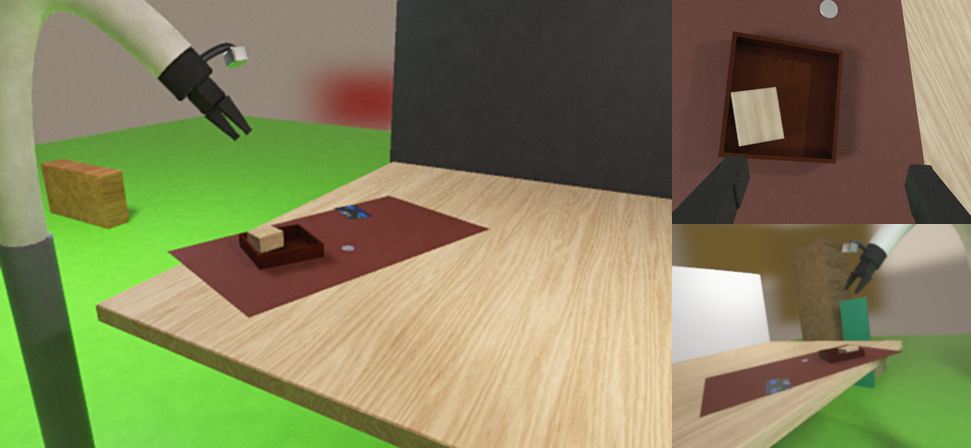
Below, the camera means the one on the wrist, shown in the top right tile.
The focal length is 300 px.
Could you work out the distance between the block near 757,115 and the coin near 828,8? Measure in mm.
The 3D distance between the block near 757,115 and the coin near 828,8 comes to 153 millimetres.

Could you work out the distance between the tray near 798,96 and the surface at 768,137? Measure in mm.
The 3D distance between the tray near 798,96 and the surface at 768,137 comes to 64 millimetres.

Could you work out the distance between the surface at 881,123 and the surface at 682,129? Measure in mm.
The 3D distance between the surface at 881,123 and the surface at 682,129 comes to 213 millimetres.

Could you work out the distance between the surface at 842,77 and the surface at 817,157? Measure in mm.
The 3D distance between the surface at 842,77 and the surface at 817,157 comes to 94 millimetres.

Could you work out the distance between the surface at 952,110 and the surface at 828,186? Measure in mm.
The 3D distance between the surface at 952,110 and the surface at 828,186 comes to 190 millimetres.

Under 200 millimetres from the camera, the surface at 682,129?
No

